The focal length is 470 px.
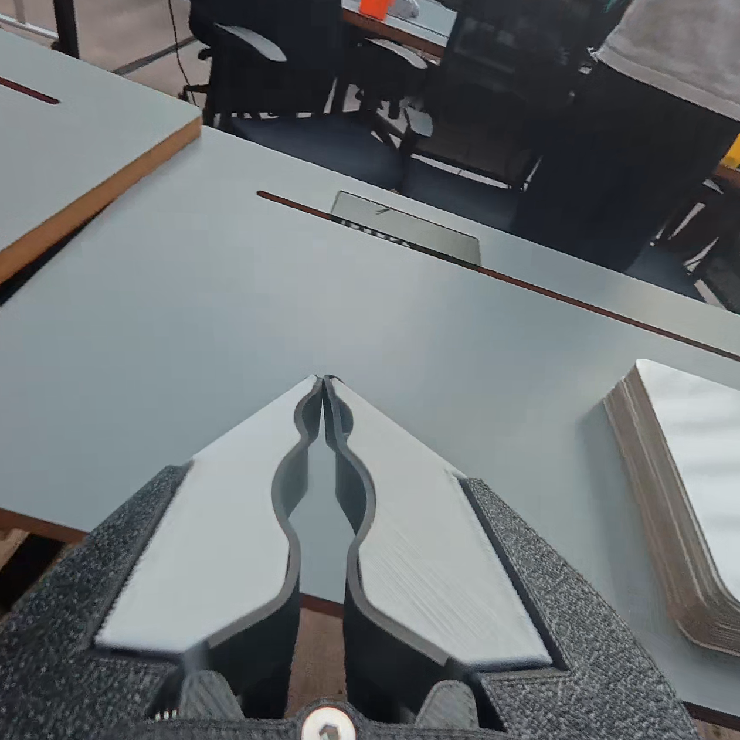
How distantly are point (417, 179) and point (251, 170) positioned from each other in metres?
0.97

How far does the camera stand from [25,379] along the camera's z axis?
391 millimetres

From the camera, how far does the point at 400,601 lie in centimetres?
6.8

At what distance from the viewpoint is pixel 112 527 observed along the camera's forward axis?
7.6cm

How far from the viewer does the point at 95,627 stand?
0.06 m

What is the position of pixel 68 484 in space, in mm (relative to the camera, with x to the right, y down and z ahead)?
(-237, 91, 337)

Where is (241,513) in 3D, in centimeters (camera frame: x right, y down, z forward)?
(-2.4, 2.7, 8.2)

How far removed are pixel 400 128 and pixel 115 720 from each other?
3020 millimetres

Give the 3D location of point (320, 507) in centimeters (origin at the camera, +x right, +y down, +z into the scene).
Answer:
(-4.5, 12.4, 39.9)

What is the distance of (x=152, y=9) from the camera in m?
3.75

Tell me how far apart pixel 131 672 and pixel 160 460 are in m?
0.36

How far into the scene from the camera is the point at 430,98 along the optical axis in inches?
69.21

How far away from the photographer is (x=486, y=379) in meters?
0.61

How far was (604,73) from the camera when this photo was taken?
4.335 feet

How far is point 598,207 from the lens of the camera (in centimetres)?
143.3

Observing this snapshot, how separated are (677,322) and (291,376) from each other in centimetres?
73.0
